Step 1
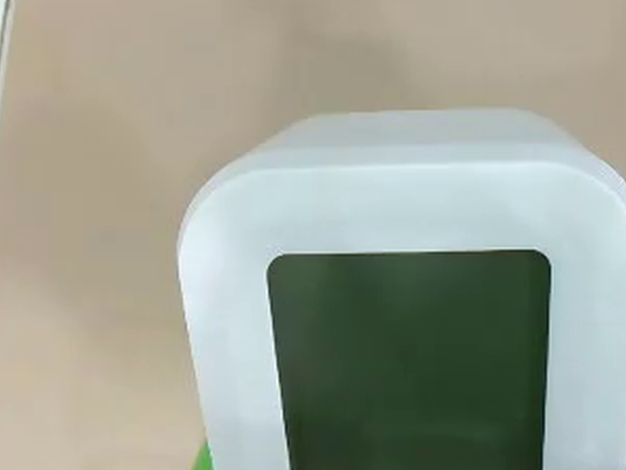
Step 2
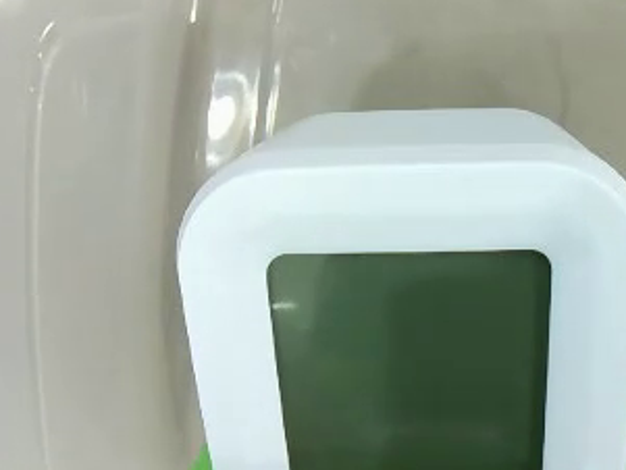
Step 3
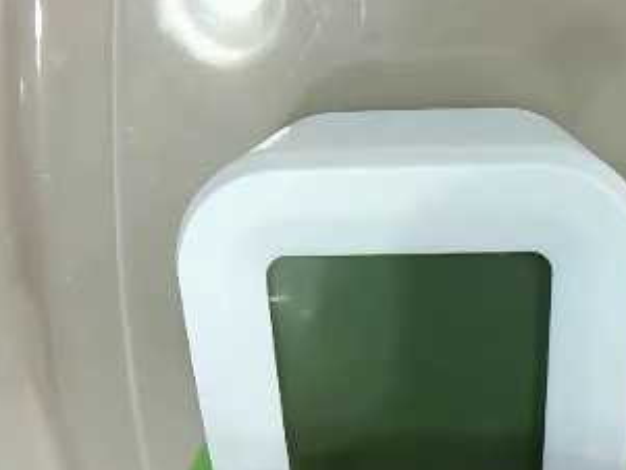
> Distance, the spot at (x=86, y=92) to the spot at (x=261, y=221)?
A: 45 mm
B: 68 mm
B
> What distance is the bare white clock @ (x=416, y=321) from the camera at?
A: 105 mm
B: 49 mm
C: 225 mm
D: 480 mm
A
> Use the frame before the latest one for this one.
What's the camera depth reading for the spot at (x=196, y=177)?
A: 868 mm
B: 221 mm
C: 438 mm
B
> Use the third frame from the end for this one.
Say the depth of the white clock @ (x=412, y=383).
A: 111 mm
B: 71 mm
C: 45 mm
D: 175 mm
A
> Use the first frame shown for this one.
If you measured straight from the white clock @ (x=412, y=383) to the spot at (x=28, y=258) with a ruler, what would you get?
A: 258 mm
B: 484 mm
B
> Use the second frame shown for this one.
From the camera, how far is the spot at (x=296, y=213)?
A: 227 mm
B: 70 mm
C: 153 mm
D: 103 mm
D
